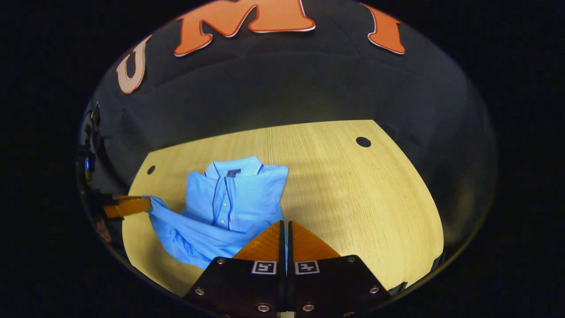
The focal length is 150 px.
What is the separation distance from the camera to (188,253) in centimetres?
19.3

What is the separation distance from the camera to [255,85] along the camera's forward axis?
32.8cm

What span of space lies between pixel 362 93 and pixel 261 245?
1.657 ft

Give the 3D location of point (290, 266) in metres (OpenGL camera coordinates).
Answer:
(0.004, -0.071, -0.064)

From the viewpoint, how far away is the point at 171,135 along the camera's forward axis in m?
0.448

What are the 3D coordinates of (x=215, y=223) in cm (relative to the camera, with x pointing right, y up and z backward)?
(-14.8, -14.9, -25.9)

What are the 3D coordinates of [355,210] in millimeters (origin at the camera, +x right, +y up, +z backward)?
(150, -113, -253)

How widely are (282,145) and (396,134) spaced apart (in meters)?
0.502

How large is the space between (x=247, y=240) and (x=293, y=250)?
18.3 cm

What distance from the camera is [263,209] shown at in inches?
10.92

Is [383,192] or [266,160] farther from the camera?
[266,160]

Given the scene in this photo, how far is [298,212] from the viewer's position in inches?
10.72

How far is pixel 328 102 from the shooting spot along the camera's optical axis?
0.405 m

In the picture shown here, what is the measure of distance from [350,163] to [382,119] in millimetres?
334

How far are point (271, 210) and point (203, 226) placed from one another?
0.493ft

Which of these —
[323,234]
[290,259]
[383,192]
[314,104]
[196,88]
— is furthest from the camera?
[314,104]

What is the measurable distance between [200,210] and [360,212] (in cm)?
36.0

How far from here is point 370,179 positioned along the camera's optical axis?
0.301 meters

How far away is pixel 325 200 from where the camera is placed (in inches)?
11.11

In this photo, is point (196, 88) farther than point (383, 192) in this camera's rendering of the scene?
Yes

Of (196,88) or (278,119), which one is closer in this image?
(196,88)

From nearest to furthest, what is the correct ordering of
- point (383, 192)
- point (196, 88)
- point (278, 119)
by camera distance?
point (383, 192), point (196, 88), point (278, 119)

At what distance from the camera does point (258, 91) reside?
350mm
